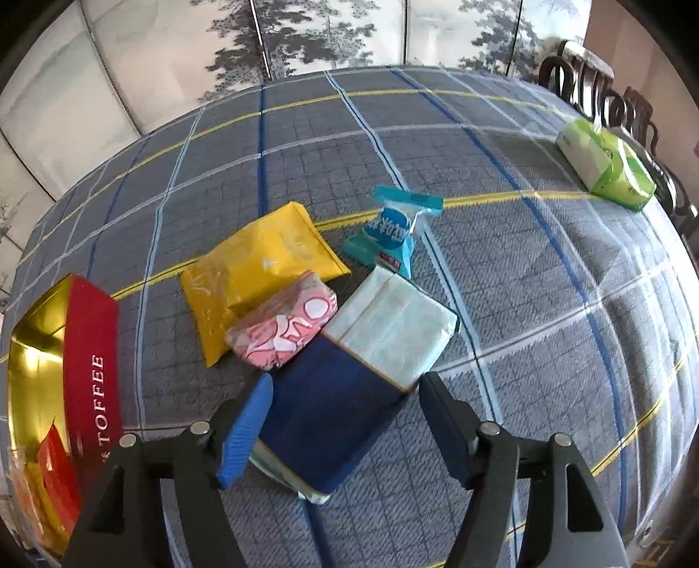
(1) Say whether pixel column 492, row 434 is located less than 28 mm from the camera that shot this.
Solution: no
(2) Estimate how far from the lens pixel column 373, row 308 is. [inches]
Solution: 5.0 in
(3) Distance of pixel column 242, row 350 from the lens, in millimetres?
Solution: 109 mm
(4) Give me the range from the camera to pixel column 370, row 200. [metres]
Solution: 0.178 m
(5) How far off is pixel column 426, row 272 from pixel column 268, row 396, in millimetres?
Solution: 109 mm
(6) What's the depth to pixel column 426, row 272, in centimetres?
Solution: 15.2 cm
